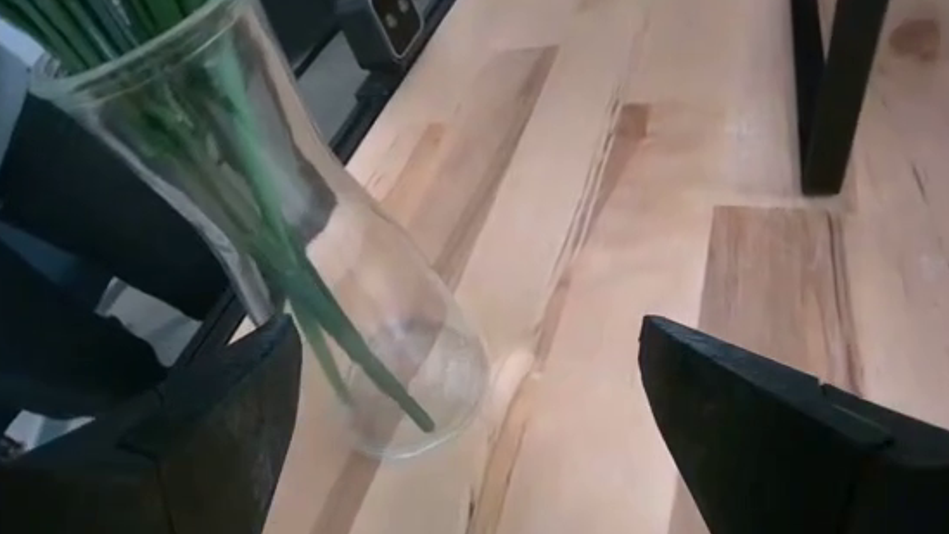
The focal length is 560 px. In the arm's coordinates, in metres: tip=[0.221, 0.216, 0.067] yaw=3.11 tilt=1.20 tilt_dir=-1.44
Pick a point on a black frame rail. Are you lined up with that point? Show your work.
Black frame rail: at (834, 76)
Where the gripper would land if lowered straight down: (564, 487)
Gap right in the picture ~ 0.104 m
Gap up in the picture ~ 0.083 m
Picture right, in the arm's axes = (cos(yaw), sin(yaw)) = (cos(3.11), sin(3.11)) = (-1.000, 0.032)
Picture up, in the arm's axes = (-sin(yaw), cos(yaw)) = (-0.032, -1.000)
Move = gap right * picture right + gap up * picture up = 0.104 * (-1.000, 0.032) + 0.083 * (-0.032, -1.000) = (-0.107, -0.080) m
Target = tip + move = (0.221, 0.216) + (-0.107, -0.080) = (0.114, 0.136) m
Distance to move = sqrt((-0.107)**2 + (-0.080)**2) = 0.134 m
Lined up (within 0.02 m)? 0.134 >= 0.02, so no
